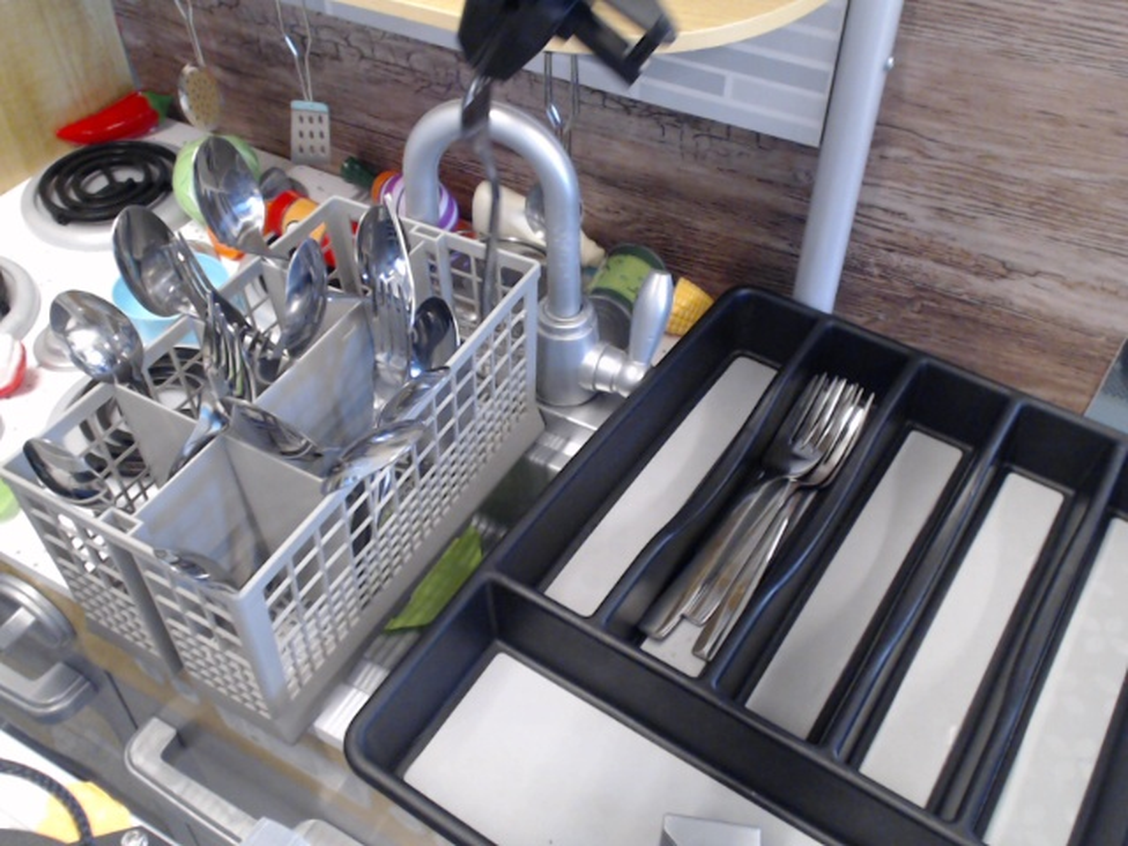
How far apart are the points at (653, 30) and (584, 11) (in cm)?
3.0
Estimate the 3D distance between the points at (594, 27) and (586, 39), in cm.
0.7
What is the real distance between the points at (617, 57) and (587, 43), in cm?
1.3
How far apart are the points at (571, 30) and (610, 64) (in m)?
0.019
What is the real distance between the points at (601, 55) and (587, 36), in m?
0.009
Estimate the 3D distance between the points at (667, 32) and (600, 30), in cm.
2.6
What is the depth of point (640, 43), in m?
0.384
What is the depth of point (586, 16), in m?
0.387
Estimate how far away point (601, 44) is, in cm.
39.0
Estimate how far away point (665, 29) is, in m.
0.377
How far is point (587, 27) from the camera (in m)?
0.388
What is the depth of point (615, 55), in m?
0.390
